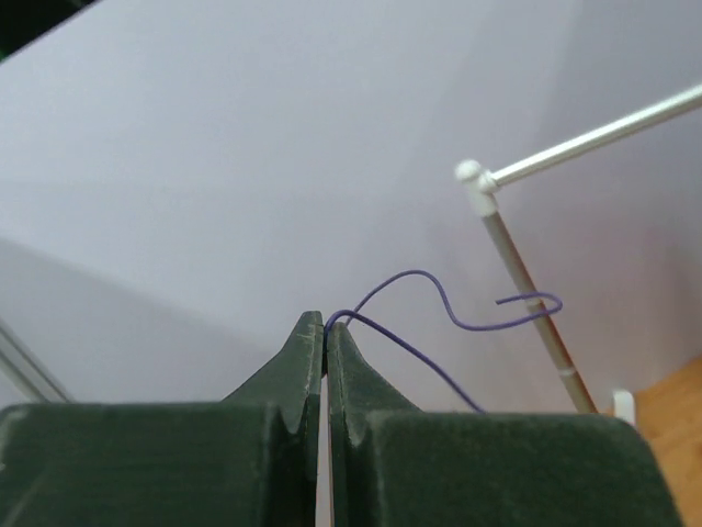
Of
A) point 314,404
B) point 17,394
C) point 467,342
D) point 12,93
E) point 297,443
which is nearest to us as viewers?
point 297,443

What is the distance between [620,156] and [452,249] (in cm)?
28.5

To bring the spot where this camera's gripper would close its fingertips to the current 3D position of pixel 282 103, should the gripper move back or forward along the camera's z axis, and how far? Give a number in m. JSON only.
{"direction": "forward", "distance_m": 0.470}

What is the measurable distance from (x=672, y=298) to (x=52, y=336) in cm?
97.3

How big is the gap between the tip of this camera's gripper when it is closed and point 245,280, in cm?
54.4

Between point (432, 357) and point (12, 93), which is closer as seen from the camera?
point (12, 93)

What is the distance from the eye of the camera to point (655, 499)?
32 mm

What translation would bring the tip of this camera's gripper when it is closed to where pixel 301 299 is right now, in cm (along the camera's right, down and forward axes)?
(-6.6, 3.3, 54.7)

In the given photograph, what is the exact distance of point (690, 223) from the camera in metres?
0.771

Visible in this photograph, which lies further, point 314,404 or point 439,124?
point 439,124

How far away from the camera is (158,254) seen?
642mm

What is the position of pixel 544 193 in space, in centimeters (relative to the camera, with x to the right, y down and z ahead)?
(28.7, -10.3, 71.7)

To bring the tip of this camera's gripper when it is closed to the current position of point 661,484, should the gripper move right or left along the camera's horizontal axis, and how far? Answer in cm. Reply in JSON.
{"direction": "right", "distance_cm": 2.9}

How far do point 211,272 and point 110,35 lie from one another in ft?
1.057

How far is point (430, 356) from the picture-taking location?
30.10 inches

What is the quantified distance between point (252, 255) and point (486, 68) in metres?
0.410

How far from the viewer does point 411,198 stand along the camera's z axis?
0.684m

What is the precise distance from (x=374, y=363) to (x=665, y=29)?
636mm

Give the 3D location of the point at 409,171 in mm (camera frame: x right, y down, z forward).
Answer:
(82, -129, 673)

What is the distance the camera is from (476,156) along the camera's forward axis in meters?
0.684

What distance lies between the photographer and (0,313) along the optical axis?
2.050 ft

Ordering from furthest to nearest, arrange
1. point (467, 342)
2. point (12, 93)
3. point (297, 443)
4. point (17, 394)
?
point (467, 342) > point (17, 394) > point (12, 93) > point (297, 443)

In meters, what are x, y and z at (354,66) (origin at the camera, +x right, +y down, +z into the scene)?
(0.004, -0.258, 0.622)

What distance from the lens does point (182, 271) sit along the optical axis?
654mm

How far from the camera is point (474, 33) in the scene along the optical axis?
0.637 meters

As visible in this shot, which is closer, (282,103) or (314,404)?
(314,404)

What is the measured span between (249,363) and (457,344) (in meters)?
0.330
